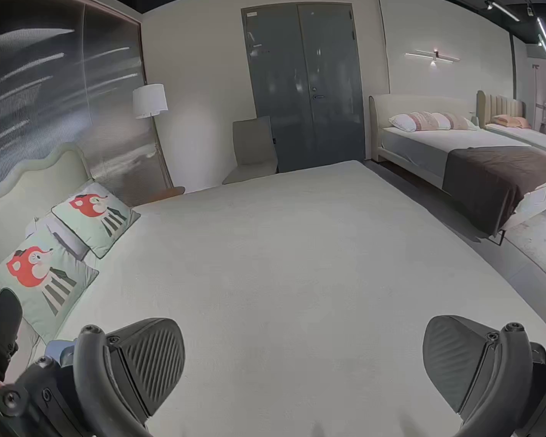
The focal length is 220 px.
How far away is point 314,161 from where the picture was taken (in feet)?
9.573

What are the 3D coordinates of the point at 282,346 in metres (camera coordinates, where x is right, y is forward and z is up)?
(0.011, 0.405, -0.265)

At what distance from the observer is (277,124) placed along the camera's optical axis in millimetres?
2645

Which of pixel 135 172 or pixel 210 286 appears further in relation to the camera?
pixel 135 172

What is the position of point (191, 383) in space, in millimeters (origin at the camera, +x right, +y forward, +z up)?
(-183, 355, -338)

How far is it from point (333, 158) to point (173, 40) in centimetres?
276.2

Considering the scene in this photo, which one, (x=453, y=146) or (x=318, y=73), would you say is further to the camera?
(x=318, y=73)

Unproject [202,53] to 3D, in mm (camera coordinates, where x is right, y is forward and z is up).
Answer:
(-963, 2136, 2014)

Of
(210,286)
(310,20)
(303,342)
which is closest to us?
(303,342)

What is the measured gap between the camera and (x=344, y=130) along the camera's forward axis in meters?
2.714

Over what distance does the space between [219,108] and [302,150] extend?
4.062 feet

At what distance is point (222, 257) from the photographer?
2.360 feet

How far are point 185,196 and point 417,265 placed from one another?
51.55 inches

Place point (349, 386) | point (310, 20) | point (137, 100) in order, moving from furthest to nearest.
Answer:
1. point (310, 20)
2. point (137, 100)
3. point (349, 386)

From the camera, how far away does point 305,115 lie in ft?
8.549

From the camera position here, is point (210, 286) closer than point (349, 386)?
No

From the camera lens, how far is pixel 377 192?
90.3 centimetres

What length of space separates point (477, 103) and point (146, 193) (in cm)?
532.7

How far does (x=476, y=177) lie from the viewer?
41.39 inches

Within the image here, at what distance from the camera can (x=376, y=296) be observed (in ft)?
1.488

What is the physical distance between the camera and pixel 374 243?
2.024 feet

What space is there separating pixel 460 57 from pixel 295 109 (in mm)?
3072

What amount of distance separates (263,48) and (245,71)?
14.61 inches
